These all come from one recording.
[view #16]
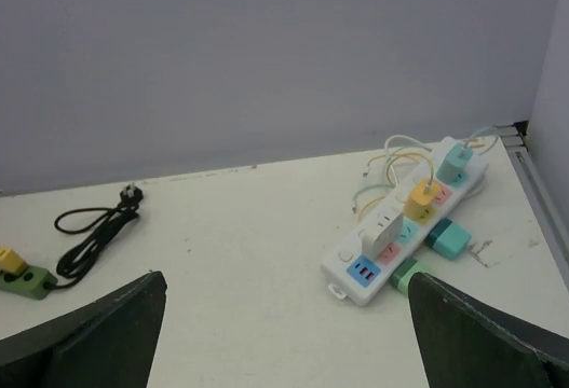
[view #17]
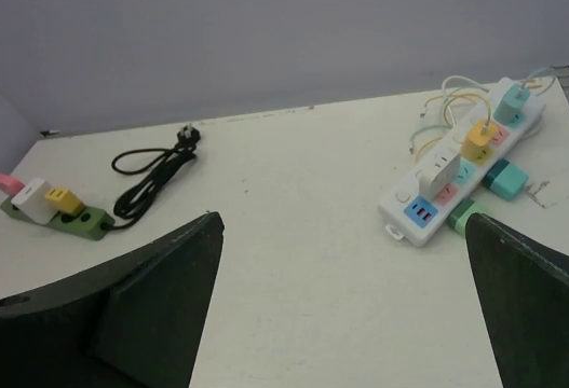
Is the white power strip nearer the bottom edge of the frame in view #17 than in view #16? no
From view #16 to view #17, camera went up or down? down
